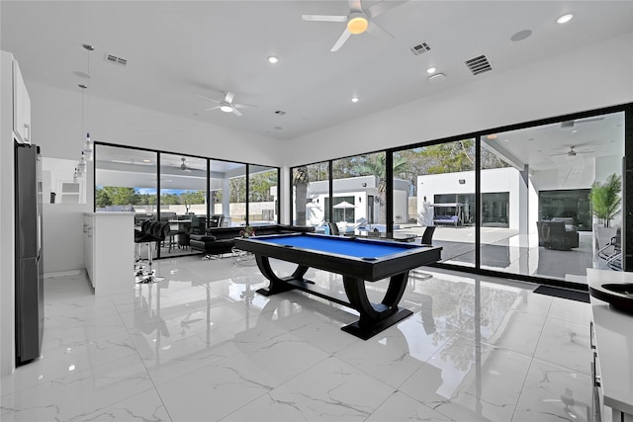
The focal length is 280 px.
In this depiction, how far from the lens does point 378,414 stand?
1.72 metres

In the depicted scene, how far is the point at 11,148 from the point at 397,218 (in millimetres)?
6312

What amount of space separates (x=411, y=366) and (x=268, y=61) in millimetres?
4580

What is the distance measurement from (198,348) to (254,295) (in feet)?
5.00

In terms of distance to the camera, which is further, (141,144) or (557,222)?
(141,144)

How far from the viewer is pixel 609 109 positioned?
3949mm

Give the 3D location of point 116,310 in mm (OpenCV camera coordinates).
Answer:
(-2500, 1247, 3434)

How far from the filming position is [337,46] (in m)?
3.41

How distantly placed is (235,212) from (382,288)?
561 cm

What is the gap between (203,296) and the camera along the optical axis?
157 inches

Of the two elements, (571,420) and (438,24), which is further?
(438,24)

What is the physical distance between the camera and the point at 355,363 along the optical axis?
2281 millimetres

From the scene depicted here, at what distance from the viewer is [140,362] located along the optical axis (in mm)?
2307

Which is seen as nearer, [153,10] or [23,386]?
[23,386]

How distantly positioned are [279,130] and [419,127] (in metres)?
4.22

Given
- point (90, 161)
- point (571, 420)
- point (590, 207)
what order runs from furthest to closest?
point (90, 161), point (590, 207), point (571, 420)

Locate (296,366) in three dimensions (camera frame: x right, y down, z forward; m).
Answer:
(-0.17, 1.26, 2.24)

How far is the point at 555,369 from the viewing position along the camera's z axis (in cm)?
219

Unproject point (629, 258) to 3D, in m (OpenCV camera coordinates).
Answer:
(4.31, 0.65, 3.79)

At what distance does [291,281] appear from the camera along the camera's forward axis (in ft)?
13.8

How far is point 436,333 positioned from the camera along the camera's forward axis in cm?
280

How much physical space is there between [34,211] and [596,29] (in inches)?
263

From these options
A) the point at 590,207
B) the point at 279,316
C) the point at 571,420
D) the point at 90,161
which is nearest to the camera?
the point at 571,420
